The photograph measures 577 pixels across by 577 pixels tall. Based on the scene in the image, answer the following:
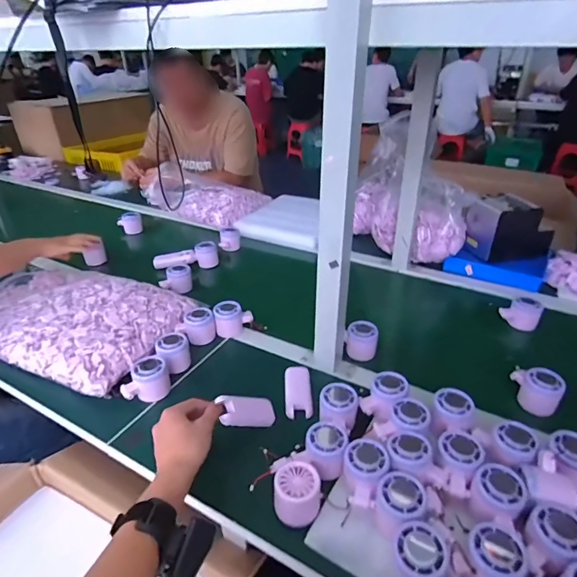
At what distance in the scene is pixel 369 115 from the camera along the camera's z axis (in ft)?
3.703

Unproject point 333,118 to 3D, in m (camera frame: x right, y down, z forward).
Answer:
(0.057, -0.217, 0.521)

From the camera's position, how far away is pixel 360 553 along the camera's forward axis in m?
0.465

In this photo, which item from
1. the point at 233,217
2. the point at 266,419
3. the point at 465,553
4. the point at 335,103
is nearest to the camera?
the point at 465,553

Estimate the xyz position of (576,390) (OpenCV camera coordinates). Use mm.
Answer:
(614, 217, 867)

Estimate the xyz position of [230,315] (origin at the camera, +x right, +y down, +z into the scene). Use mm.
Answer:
(-115, 54, 802)

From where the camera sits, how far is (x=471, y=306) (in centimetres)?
102.6

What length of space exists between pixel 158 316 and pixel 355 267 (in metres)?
0.586

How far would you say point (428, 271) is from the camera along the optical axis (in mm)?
1071

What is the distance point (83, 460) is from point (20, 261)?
65.5cm

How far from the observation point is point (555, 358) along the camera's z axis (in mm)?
879

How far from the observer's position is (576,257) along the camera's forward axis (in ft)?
3.492

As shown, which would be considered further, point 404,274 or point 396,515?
point 404,274

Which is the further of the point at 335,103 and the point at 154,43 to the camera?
the point at 154,43

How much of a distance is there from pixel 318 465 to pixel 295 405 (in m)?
0.130

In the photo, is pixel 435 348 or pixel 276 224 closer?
pixel 435 348

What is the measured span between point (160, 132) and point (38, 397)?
1.490m

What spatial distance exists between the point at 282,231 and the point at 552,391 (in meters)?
0.892

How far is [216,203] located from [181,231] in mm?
217

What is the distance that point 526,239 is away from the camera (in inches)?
43.50

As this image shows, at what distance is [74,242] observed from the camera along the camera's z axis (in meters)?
1.056

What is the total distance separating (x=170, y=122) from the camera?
6.006 ft

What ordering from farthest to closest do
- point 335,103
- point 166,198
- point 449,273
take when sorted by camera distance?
point 166,198 → point 449,273 → point 335,103
